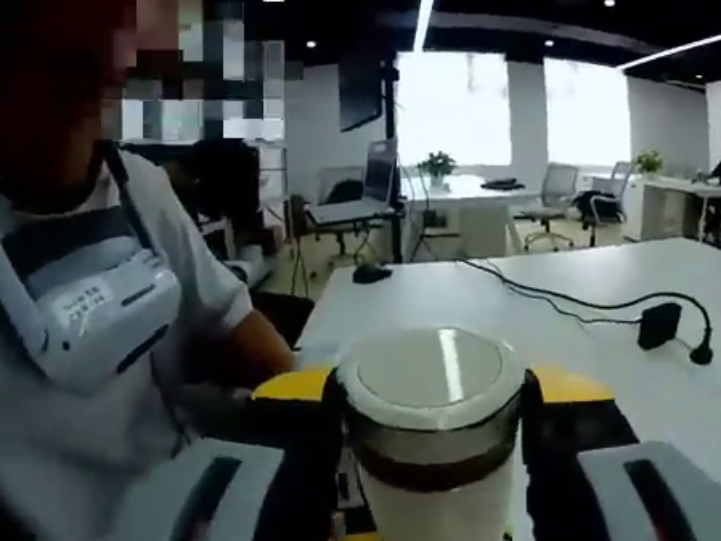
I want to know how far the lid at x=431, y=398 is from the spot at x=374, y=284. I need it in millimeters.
Straight line: 701 mm.
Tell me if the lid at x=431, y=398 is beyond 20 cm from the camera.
No.
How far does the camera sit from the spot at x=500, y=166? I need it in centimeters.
It's roughly 458.2 cm from the lens.
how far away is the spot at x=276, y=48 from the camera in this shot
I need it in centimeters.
About 306.8 cm from the camera.
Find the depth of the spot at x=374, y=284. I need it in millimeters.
About 791 mm.
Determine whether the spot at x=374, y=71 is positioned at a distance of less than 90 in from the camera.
Yes.
